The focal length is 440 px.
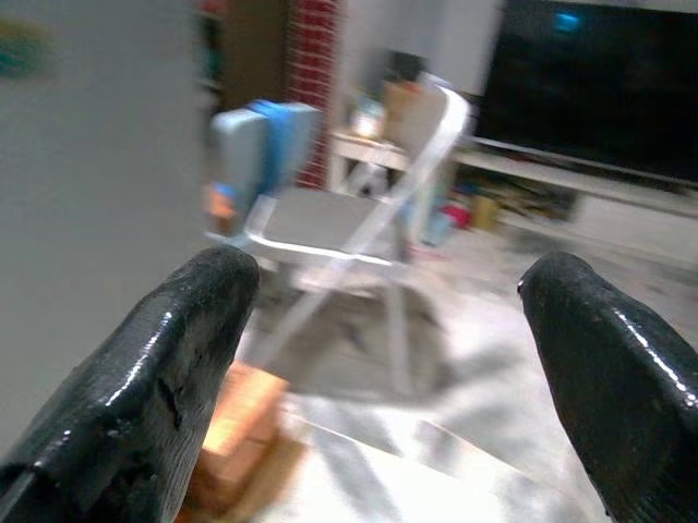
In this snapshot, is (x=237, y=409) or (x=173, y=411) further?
(x=237, y=409)

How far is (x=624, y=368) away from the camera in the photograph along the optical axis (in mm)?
66

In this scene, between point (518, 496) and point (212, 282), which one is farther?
point (518, 496)

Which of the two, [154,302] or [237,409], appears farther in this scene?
[237,409]

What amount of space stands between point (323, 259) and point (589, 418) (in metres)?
0.906

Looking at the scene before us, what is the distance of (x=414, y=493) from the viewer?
3.040 ft

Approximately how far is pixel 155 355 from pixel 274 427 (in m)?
0.909

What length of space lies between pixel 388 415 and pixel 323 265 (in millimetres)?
426

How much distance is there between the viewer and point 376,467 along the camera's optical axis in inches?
38.00

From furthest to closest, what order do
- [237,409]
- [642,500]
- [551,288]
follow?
[237,409] > [551,288] > [642,500]

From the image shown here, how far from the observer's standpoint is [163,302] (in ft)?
0.230

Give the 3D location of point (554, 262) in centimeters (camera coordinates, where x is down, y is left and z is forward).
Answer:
(0.1, -4.4, 9.3)

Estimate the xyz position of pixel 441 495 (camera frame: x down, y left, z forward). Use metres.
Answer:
(0.511, -0.198, 0.928)

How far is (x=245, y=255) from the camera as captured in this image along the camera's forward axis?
0.334ft

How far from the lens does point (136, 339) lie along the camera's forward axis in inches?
2.49

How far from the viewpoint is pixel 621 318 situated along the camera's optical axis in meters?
0.069

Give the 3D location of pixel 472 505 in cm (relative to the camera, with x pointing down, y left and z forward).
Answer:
(52.5, -26.2, 91.6)

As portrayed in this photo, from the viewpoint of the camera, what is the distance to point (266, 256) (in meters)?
0.989

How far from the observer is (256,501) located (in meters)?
0.830

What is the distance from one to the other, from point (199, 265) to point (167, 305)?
0.050 feet

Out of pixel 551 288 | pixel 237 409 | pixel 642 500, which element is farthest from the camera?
pixel 237 409

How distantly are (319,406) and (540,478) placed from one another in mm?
535

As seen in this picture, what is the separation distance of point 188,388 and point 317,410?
1085 mm
